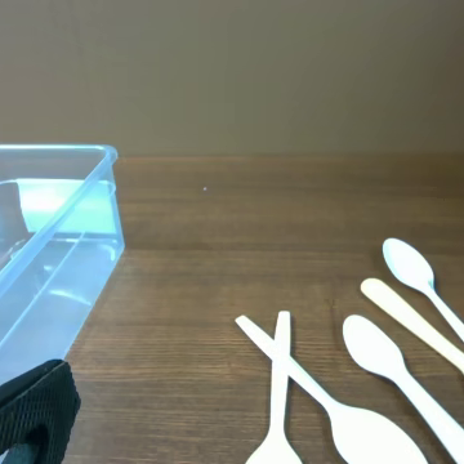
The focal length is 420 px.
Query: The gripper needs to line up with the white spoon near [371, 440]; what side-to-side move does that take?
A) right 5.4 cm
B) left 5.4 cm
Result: A
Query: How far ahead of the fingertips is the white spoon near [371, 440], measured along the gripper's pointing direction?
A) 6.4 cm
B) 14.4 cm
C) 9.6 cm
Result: C
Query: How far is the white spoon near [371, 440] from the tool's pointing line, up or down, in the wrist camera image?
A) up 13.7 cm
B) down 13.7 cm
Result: B
